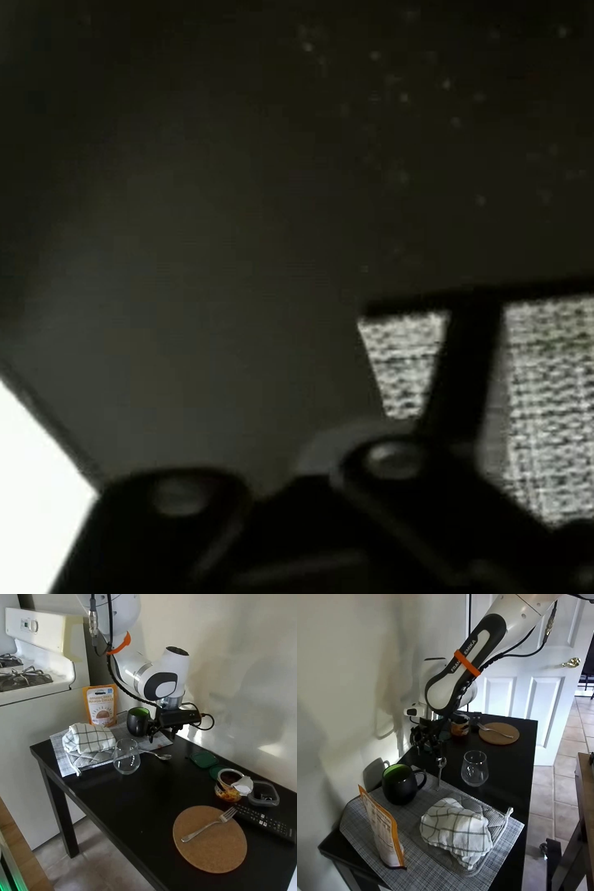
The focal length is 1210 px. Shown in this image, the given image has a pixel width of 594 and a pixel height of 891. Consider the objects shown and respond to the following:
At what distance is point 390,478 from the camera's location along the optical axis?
11.5 cm

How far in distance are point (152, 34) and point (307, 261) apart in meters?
0.05

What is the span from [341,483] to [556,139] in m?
0.10

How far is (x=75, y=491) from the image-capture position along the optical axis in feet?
0.84

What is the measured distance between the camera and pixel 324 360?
0.23 metres

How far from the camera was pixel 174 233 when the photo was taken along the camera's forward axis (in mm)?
220

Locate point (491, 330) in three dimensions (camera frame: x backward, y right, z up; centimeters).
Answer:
(-14.7, 2.3, -0.4)

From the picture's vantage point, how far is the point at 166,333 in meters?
0.23

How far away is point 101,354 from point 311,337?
39mm

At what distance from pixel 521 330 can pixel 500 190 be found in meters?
0.03

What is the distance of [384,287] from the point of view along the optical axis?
21.8 centimetres

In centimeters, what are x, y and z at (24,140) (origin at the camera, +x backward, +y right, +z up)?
(-21.6, -4.4, 2.6)

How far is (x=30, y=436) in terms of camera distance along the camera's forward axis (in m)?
0.25

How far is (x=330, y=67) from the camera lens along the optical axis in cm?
19.6

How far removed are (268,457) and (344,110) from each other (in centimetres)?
7.7

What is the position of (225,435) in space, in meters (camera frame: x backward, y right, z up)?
(-0.244, -0.013, -0.026)

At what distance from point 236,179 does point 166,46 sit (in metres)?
0.03

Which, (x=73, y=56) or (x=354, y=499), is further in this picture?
(x=73, y=56)

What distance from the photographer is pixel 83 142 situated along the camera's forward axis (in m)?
0.21
